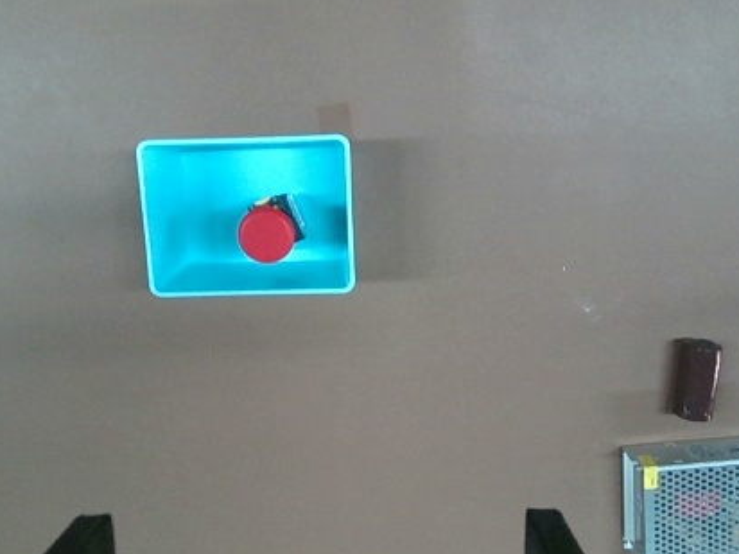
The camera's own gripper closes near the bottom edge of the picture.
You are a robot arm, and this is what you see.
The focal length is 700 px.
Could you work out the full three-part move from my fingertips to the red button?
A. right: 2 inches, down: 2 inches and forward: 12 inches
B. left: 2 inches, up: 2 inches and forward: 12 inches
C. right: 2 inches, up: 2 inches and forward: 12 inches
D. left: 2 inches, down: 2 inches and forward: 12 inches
B.
